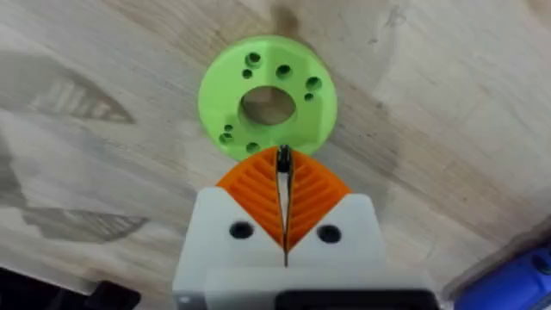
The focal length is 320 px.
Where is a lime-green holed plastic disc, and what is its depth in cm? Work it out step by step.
Pixel: (267, 60)
Endpoints: (199, 102), (334, 90)
Apparent size = √((334 - 199)² + (102 - 90)²) = 136 px
Physical size ≈ 8.4 cm
Depth = focal length · physical size / apparent size = 320 · 8.4 / 136 = 19.8 cm
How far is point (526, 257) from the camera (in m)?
0.29
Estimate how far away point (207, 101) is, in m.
0.19
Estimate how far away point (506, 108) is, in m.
0.22
